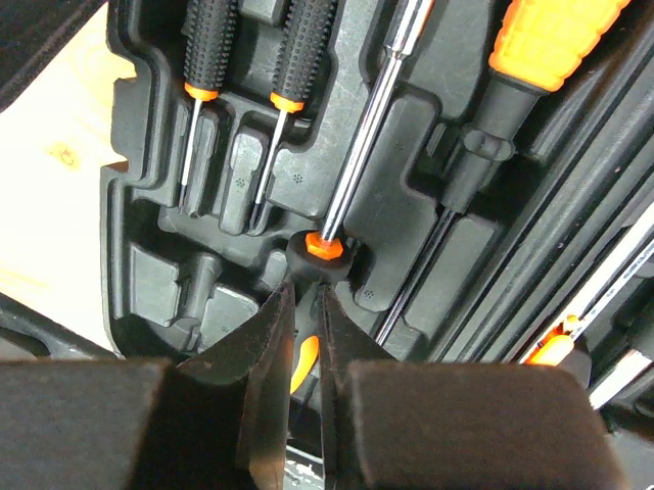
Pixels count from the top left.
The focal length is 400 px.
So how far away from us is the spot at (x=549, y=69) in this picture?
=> Approx. 4.1 inches
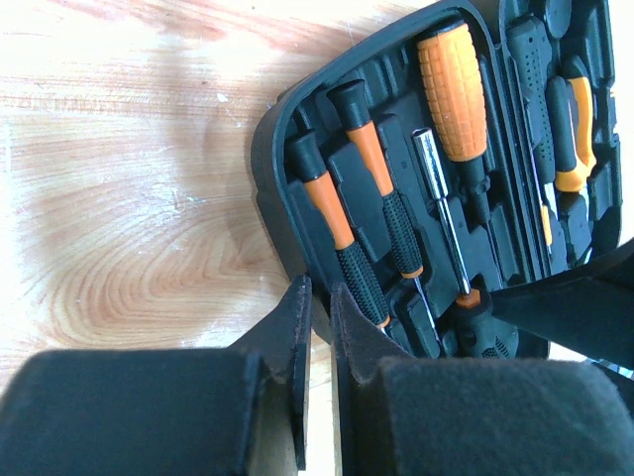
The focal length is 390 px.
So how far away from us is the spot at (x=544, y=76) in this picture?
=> Approx. 8.7 inches
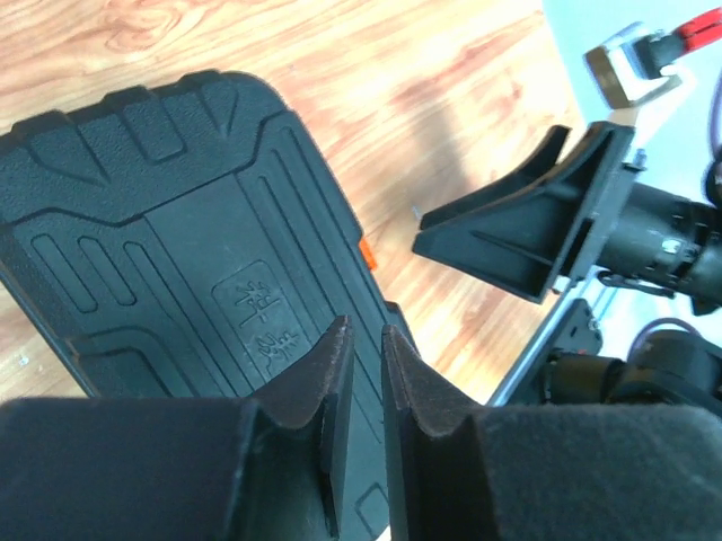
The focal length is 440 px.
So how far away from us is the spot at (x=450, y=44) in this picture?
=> Approx. 14.8 inches
